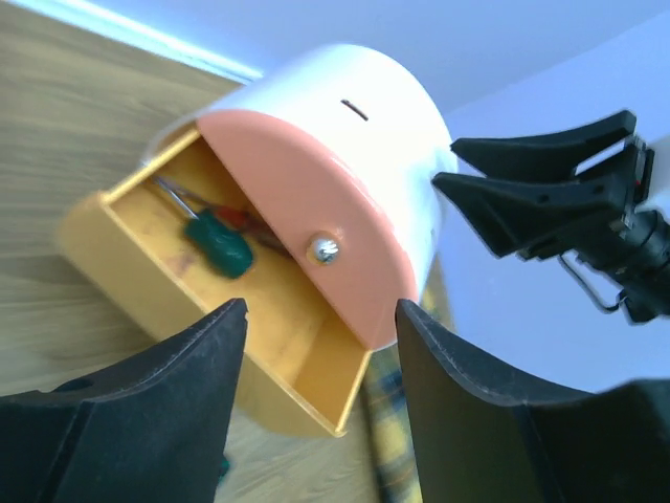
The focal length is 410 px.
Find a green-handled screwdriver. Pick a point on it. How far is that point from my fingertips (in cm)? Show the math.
Where the fingertips would meet: pixel (320, 308), depth ≈ 14.9 cm
Green-handled screwdriver: pixel (224, 246), depth ≈ 31.4 cm
Ahead = object depth − fingertip depth = 31.4 − 14.9 = 16.5 cm
Right of the fingertips ≈ -8.0 cm
Down from the fingertips ≈ -2.6 cm
Distance = √(ahead² + right² + down²) = √(16.5² + (-8.0)² + (-2.6)²) = 18.5 cm
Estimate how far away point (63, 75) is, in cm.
36.8
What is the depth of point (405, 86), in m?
0.332
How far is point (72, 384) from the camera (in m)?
0.076
